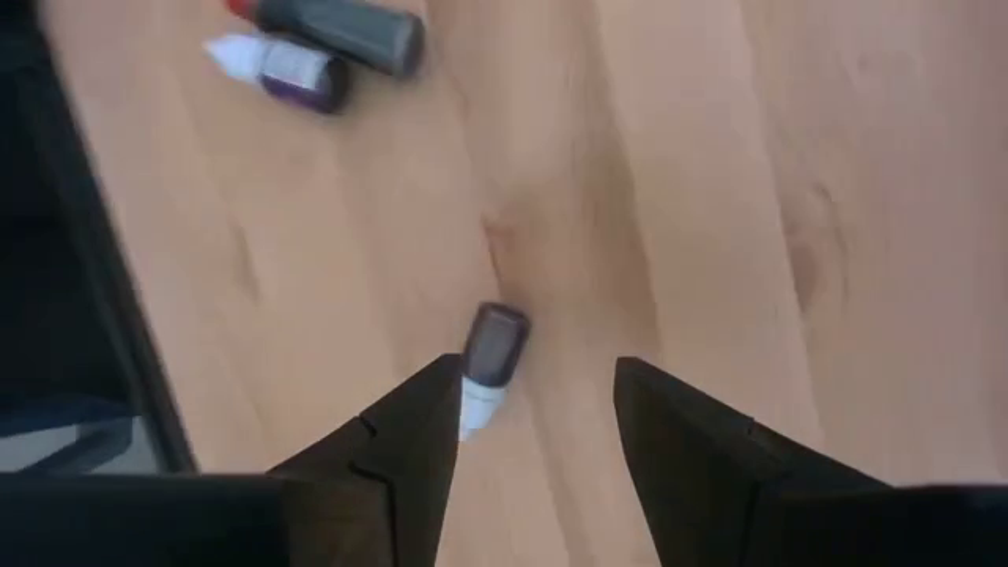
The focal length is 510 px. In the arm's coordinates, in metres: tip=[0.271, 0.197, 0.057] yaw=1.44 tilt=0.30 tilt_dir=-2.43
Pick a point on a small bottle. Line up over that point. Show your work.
Small bottle: pixel (490, 361)
Going straight down, the gripper lands at: (576, 310)
Offset right in the image ≈ -0.026 m
Offset up in the image ≈ -0.016 m
Image right, in the arm's axes = (cos(yaw), sin(yaw)) = (cos(1.44), sin(1.44)) = (0.130, 0.991)
Image up, in the arm's axes = (-sin(yaw), cos(yaw)) = (-0.991, 0.130)
Move = offset right × image right + offset up × image up = -0.026 × (0.130, 0.991) + (-0.016) × (-0.991, 0.130) = (0.012, -0.028) m
Goal = tip + move = (0.271, 0.197) + (0.012, -0.028) = (0.283, 0.169) m
Distance to move = √(0.012² + (-0.028)²) = 0.030 m
Lined up before moving (within 0.02 m)? 0.030 ≥ 0.02, so no
